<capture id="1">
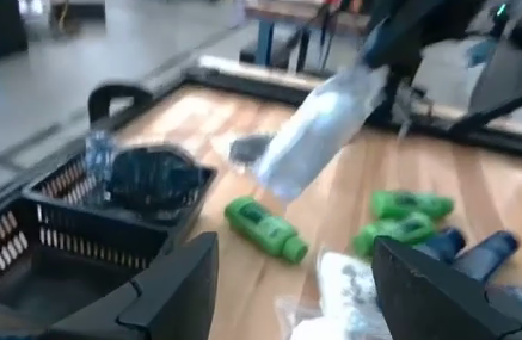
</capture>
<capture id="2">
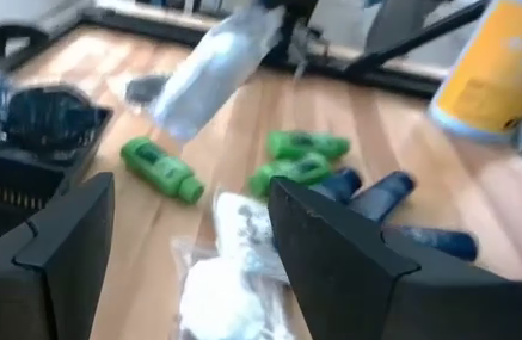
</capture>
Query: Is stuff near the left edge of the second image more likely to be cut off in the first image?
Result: No.
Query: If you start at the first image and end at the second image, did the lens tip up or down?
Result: Down.
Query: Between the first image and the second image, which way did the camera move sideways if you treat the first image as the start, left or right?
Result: Right.
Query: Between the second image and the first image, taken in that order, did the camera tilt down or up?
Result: Up.
